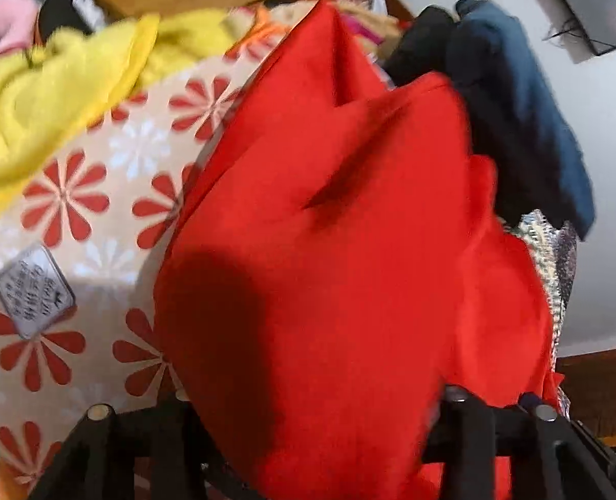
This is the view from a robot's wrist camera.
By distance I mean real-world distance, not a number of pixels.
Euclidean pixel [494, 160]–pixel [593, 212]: 121 mm
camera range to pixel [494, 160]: 259 mm
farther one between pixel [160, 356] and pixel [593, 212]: pixel [593, 212]
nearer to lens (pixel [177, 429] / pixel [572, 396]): pixel [177, 429]
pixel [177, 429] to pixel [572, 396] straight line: 2342 mm
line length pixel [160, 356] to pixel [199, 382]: 35 mm
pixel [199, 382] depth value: 76 mm
